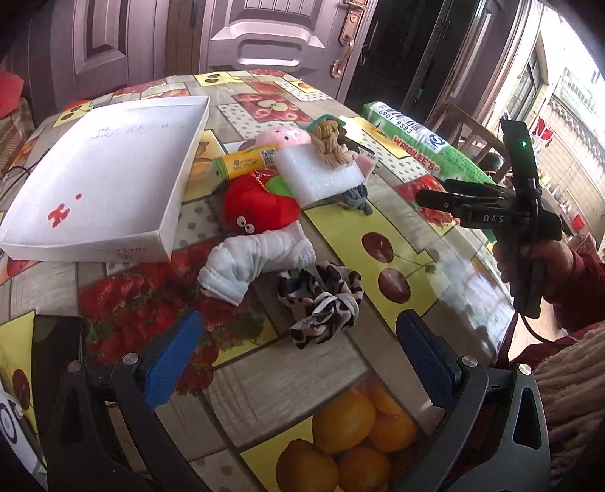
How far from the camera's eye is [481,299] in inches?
9.11

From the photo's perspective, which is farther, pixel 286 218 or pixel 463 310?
pixel 463 310

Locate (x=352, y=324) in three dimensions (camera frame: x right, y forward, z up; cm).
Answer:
(3.6, 15.2, -5.2)

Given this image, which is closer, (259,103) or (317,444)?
(317,444)

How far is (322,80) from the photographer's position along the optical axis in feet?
3.058

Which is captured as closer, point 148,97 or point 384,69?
point 148,97

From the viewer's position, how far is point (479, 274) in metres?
0.256

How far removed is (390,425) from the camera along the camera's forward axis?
0.132 meters

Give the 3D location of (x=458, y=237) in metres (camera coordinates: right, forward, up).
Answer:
(0.238, 0.291, 0.016)

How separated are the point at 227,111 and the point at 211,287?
36.9 centimetres

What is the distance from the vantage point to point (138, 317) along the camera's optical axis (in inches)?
5.61

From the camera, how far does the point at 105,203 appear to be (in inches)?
7.40

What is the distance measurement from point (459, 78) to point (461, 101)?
0.369 meters

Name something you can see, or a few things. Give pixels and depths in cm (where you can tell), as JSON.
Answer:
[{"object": "tan knotted rope", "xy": [331, 146]}, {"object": "pink plush", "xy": [284, 138], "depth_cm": 26.0}, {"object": "leopard scrunchie", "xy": [321, 303], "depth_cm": 14.3}, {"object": "foam block", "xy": [318, 174], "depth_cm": 18.7}, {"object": "table", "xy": [435, 303], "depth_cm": 21.3}, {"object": "white box", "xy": [102, 178]}]

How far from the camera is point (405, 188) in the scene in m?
0.337

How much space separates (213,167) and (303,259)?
0.401ft

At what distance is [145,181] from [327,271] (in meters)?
0.227

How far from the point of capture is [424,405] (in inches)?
5.74
